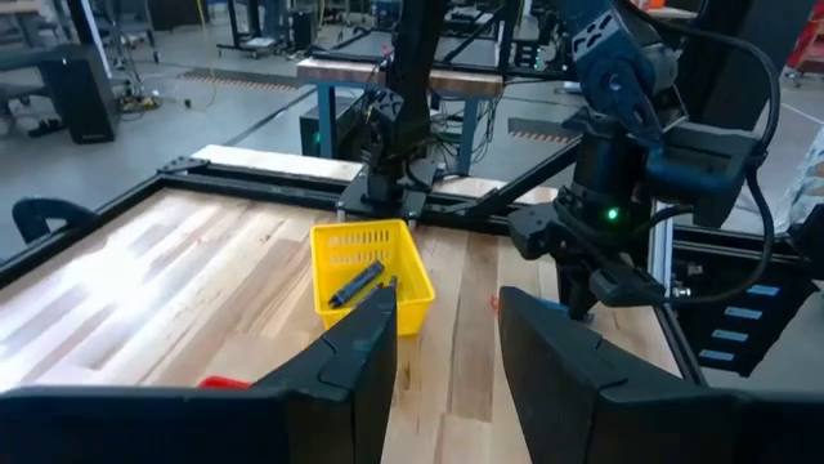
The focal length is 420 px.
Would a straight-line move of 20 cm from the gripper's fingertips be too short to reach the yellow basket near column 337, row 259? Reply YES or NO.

YES

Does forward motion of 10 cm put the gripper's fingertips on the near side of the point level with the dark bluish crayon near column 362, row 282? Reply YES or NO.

YES

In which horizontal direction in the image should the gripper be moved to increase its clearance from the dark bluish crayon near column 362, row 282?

right

